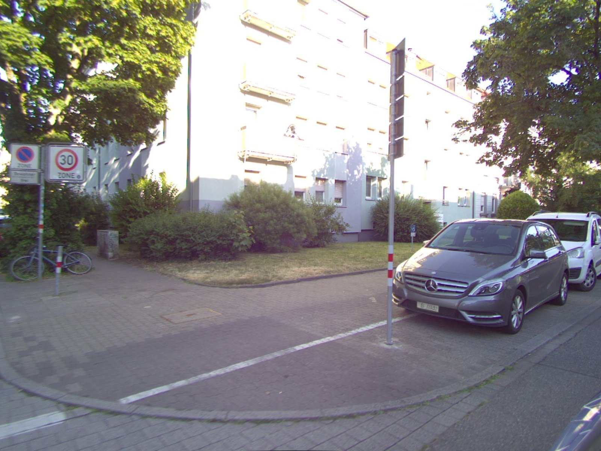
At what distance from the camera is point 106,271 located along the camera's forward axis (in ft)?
32.3

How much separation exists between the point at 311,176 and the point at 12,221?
12.0m

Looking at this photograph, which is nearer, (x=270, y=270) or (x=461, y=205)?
(x=270, y=270)

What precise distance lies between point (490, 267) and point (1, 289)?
926 centimetres

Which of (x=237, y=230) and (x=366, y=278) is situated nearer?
(x=366, y=278)

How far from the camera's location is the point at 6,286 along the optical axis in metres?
8.11

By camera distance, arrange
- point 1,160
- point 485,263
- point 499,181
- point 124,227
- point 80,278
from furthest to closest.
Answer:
point 499,181 → point 124,227 → point 1,160 → point 80,278 → point 485,263

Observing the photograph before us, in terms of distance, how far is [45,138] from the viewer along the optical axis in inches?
387

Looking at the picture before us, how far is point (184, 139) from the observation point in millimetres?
15323

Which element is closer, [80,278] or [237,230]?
[80,278]

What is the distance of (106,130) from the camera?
12472 millimetres

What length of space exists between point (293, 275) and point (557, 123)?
854 centimetres

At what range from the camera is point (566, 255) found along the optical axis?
6985mm

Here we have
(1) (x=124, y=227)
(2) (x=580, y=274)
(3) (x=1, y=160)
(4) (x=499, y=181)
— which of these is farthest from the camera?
(4) (x=499, y=181)

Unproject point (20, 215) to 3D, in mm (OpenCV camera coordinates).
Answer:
(-7322, -254, 9642)

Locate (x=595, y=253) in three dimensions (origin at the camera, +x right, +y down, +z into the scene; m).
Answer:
(6.69, 0.62, 8.54)

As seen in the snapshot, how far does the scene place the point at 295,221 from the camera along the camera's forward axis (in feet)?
43.8

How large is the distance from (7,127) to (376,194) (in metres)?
17.7

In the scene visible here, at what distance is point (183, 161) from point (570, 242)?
13.3 metres

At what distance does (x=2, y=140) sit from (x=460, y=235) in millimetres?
11242

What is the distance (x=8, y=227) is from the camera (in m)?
9.67

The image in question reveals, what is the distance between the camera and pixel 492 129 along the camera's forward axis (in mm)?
12381

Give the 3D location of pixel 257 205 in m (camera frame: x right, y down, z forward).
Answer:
(-1.48, -0.67, 12.72)
